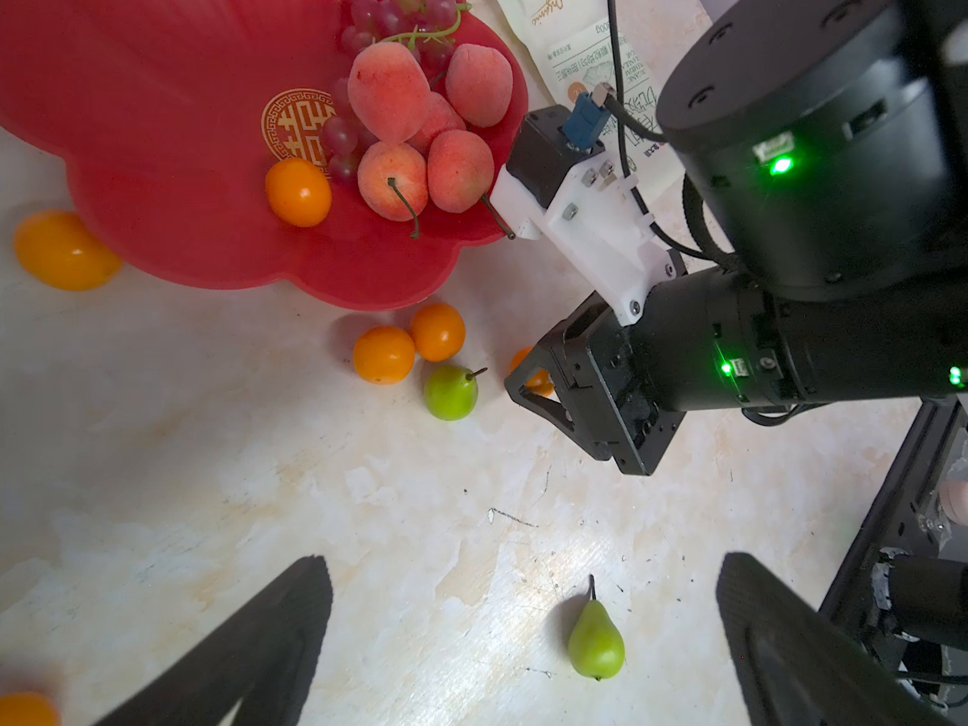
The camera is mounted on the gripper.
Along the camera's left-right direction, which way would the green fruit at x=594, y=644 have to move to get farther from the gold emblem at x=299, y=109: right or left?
right
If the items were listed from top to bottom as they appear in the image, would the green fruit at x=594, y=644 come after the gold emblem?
yes
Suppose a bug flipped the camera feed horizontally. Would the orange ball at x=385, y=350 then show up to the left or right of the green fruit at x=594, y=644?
right
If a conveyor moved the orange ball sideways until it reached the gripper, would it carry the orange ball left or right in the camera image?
right
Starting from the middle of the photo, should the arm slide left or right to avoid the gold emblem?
right
